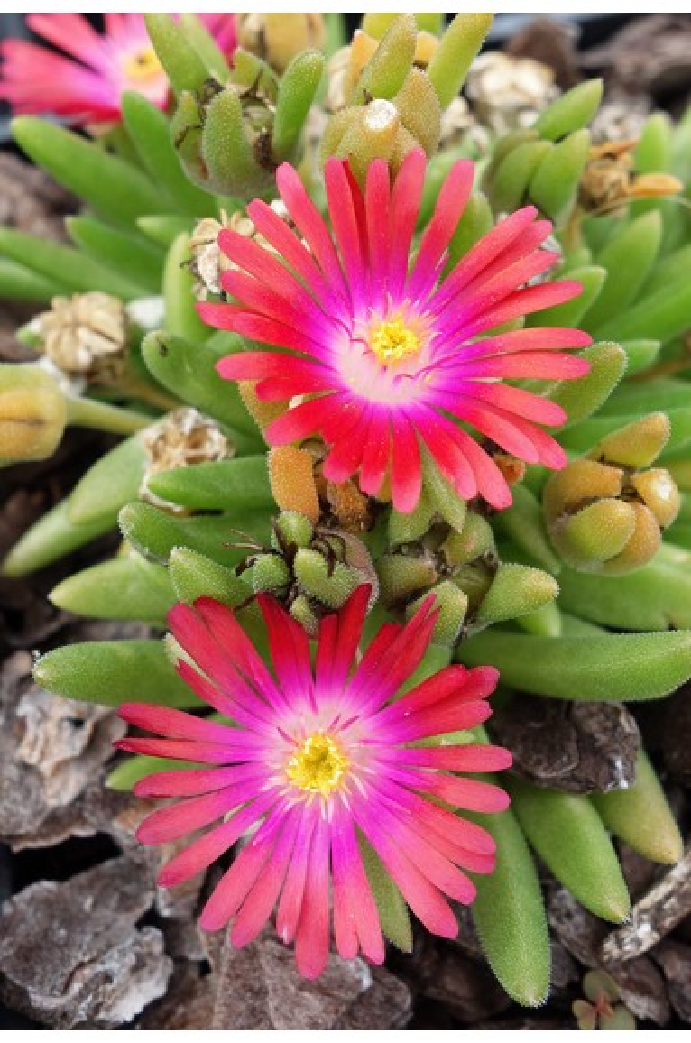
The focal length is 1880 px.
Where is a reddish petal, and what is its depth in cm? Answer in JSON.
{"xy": [314, 908], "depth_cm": 18.0}
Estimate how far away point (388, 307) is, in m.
0.188
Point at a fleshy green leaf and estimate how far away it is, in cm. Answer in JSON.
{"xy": [114, 673], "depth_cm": 20.0}
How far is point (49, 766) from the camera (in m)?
0.225
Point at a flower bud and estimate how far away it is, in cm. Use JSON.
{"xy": [614, 500], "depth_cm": 19.2}
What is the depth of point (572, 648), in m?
0.203
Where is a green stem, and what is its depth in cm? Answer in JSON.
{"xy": [105, 417], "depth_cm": 22.8}
